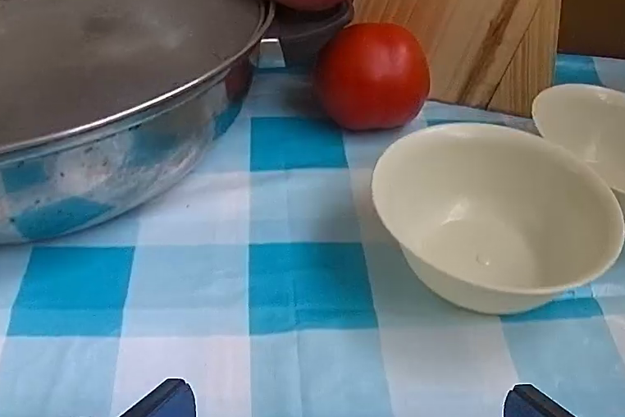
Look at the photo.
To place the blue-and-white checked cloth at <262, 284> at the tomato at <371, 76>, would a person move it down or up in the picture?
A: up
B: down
A
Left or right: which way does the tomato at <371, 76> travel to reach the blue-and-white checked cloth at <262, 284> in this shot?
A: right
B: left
B
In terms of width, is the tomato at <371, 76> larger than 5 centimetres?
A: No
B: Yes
B
